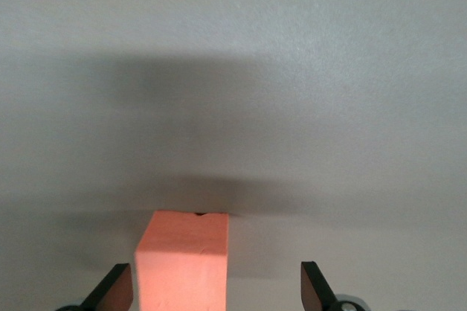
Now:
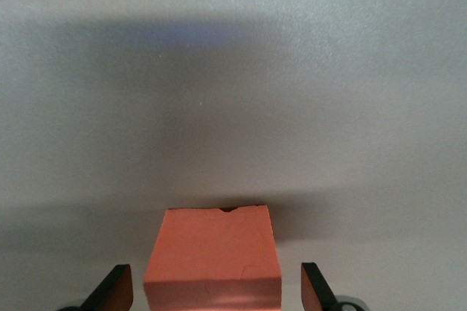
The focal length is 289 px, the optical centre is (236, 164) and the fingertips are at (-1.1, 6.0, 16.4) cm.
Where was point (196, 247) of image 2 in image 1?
[175, 234]
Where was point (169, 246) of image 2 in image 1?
[156, 232]
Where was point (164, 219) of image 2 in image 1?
[153, 216]
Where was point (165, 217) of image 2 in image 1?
[154, 215]
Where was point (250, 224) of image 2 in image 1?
[215, 223]
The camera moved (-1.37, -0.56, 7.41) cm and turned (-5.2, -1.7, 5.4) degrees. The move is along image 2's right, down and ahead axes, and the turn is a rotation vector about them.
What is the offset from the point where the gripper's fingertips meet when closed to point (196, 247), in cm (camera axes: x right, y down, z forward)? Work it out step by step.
In image 1: (175, 234)
Lens distortion: small
Corrected for the turn = (175, 234) rotated by (5.2, 1.7, -5.4) degrees = (190, 211)
Disparity in y = 211 - 247 = -36 px
Pixels from centre = 211 - 164 = 47 px
Depth = (focal length * move down - pixels from centre * move ahead) / disparity = (289 * (-0.56) - 47 * 7.41) / (-36) = (-161.84 - 348.27) / (-36) = -510.11 / (-36) = 14.2 cm
Right of the camera = (x - centre x) * depth / focal length = (196 - 236) * 14.2 / 289 = -2.0 cm
Down from the camera = (y - centre y) * depth / focal length = (247 - 164) * 14.2 / 289 = 4.1 cm
Offset = (right, down, depth) - fingertips = (-2.0, 4.1, 14.2) - (-1.1, 6.0, 16.4) = (-0.9, -1.9, -2.2) cm
Would the fingertips close on that exact spot? no
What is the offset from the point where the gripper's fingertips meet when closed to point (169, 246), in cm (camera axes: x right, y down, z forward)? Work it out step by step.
In image 1: (156, 232)
Lens distortion: small
Corrected for the turn = (156, 232) rotated by (5.2, 1.7, -5.4) degrees = (172, 211)
Disparity in y = 211 - 246 = -35 px
Pixels from centre = 211 - 164 = 47 px
Depth = (focal length * move down - pixels from centre * move ahead) / disparity = (289 * (-0.56) - 47 * 7.41) / (-35) = (-161.84 - 348.27) / (-35) = -510.11 / (-35) = 14.6 cm
Right of the camera = (x - centre x) * depth / focal length = (169 - 236) * 14.6 / 289 = -3.4 cm
Down from the camera = (y - centre y) * depth / focal length = (246 - 164) * 14.6 / 289 = 4.1 cm
Offset = (right, down, depth) - fingertips = (-3.4, 4.1, 14.6) - (-1.1, 6.0, 16.4) = (-2.3, -1.9, -1.8) cm
Would the fingertips close on that exact spot? no
